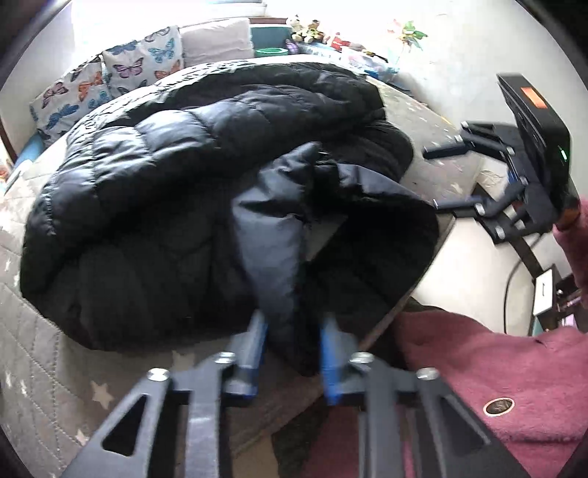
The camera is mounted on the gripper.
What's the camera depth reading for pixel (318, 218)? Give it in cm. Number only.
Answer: 17.3
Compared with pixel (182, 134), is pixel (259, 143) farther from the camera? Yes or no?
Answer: yes
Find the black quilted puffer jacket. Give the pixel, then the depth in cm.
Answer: (191, 176), 14.7 cm
